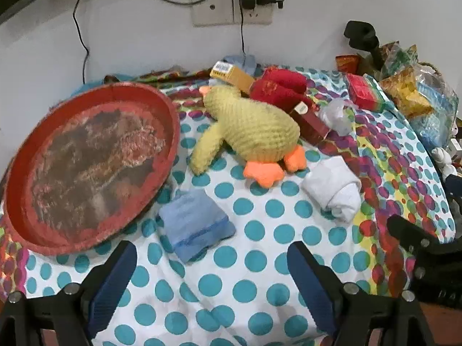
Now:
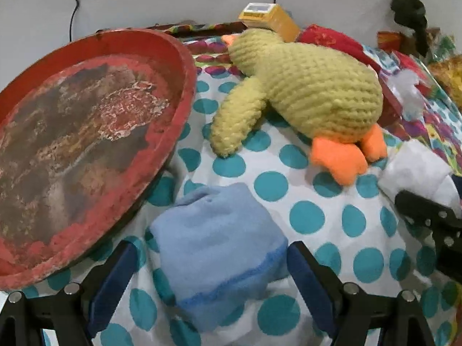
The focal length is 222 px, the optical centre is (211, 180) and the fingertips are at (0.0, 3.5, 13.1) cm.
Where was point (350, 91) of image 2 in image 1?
[265, 133]
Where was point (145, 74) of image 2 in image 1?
[148, 120]
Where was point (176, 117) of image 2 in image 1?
[170, 153]
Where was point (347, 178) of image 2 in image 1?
[266, 184]
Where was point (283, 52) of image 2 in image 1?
[231, 109]
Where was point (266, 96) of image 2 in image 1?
[222, 137]
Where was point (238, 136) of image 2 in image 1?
[205, 163]
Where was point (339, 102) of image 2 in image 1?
[257, 141]
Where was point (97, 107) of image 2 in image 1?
[118, 144]
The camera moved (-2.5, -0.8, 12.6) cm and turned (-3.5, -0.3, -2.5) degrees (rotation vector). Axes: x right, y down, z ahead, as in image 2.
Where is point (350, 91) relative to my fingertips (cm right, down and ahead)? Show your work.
Match in image 1: (265, 133)
Lens distortion: too large to triangulate
Estimated depth ~ 11.4 cm
Right of the camera ~ 9.0 cm
Down from the camera ~ -5.8 cm
Offset = (right, down, depth) - fingertips = (9.0, -5.8, 11.4) - (0.0, 3.5, 13.1) = (9.0, -9.3, -1.7) cm
Would the fingertips close on that exact spot? no
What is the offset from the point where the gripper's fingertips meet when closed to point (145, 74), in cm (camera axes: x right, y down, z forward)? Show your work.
Match in image 1: (148, 120)
Lens distortion: too large to triangulate
Estimated depth ~ 22.3 cm
Right of the camera ~ -7.4 cm
Down from the camera ~ -12.0 cm
Offset = (right, down, depth) - fingertips = (-7.4, -12.0, 22.3) - (0.0, 3.5, 13.1) = (-7.4, -15.5, 9.2) cm
Would the fingertips close on that exact spot? no
